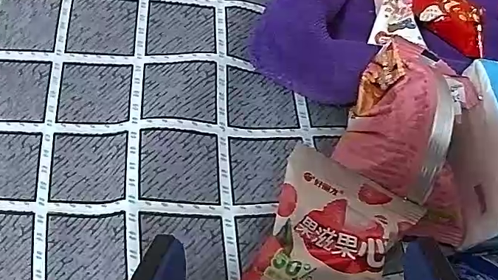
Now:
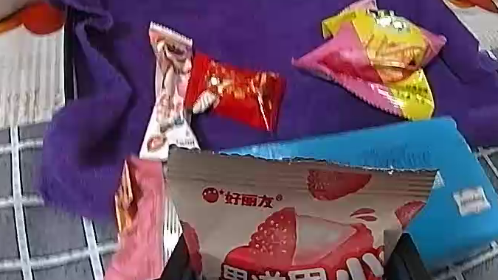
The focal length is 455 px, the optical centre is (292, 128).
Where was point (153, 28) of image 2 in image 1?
out of view
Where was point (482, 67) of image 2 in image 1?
out of view
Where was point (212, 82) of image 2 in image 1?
out of view
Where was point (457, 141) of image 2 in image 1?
out of view
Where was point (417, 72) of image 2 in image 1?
out of view
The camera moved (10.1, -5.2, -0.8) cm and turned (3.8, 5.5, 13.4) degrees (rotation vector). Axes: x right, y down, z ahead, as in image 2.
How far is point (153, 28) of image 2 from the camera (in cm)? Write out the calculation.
In image 1: out of view, so can't triangulate
Estimated depth ≈ 32.2 cm
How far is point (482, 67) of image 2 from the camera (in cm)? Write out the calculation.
In image 1: out of view, so can't triangulate
Estimated depth ≈ 35.3 cm
